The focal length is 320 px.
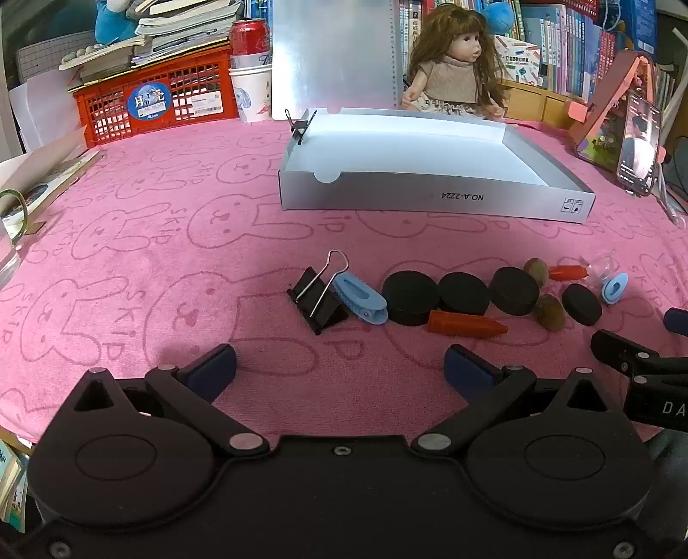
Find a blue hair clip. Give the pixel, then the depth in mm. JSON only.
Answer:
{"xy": [360, 297], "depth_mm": 172}

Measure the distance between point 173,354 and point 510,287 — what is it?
19.9cm

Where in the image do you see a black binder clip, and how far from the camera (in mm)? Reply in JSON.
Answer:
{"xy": [320, 303], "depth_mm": 172}

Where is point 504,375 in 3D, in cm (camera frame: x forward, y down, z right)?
(9.1, 3.4, 5.3)

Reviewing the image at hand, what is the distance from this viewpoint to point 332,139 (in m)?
0.379

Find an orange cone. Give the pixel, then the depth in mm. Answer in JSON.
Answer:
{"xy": [466, 323], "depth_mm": 160}

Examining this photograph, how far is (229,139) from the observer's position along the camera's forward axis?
41.5cm

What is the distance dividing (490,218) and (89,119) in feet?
2.485

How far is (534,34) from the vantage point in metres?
0.455

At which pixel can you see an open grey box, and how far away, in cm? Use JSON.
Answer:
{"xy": [434, 195], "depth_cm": 24.4}

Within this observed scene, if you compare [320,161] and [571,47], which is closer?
[320,161]

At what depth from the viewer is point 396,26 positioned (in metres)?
0.442

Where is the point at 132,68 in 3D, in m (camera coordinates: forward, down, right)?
(0.415, -0.379, -0.394)

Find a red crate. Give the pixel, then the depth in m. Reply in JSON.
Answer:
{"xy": [159, 96], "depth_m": 0.477}

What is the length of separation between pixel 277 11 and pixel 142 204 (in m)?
0.407

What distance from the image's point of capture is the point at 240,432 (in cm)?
6.2

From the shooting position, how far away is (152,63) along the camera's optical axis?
0.420 meters

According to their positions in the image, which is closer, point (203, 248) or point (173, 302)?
point (173, 302)

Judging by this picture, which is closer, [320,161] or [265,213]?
[265,213]

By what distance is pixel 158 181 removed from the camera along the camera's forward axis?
316mm

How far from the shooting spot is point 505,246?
0.741ft

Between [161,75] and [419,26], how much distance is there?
1.602 ft
